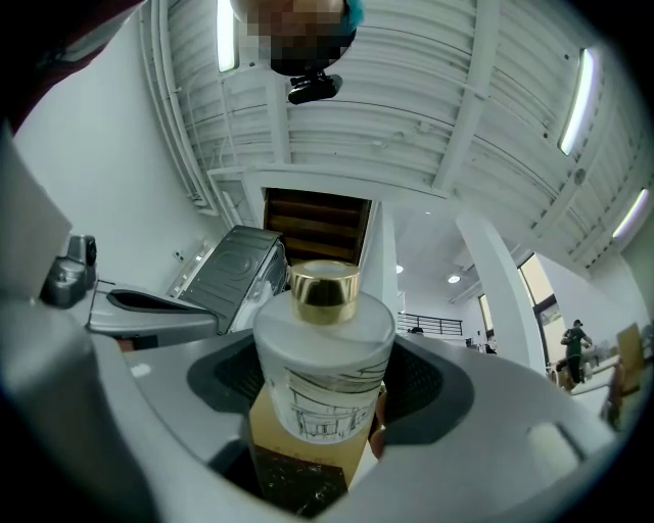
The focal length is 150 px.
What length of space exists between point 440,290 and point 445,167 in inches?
232.74

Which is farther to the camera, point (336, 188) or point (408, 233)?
point (408, 233)

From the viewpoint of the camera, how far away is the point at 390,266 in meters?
0.982

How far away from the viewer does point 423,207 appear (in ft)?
4.540

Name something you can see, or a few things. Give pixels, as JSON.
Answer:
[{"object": "gold cap", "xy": [325, 290]}]

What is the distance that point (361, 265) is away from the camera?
2068mm

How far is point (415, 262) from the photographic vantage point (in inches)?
185.75

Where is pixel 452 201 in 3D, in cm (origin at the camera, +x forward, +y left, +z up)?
(123.8, -122.0, 54.0)

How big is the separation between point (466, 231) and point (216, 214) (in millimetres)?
3139

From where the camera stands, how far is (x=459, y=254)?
3.964m

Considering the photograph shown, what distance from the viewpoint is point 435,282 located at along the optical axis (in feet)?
16.868

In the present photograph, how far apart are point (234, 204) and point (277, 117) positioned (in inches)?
51.40

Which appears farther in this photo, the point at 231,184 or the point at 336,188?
the point at 231,184

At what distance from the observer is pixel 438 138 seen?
1.041m

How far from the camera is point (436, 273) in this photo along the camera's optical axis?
4801 mm

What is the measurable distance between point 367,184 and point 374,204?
1.372 feet

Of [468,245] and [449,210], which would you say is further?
[449,210]

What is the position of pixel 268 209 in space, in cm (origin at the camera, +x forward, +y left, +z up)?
(186.2, 76.2, 59.7)
